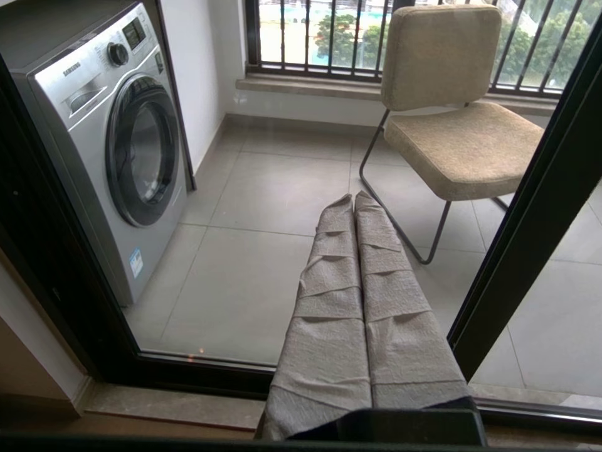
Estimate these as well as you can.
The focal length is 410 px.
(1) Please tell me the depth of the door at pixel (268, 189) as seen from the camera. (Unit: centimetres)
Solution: around 187.7 centimetres
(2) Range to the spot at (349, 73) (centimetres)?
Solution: around 209.0 centimetres
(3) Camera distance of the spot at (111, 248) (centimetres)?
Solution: around 118.7 centimetres
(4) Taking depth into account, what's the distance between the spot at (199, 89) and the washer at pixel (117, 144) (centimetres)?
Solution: around 79.6 centimetres
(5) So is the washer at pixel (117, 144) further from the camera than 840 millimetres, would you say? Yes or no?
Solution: yes
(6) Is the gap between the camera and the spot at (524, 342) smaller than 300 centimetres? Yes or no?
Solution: yes
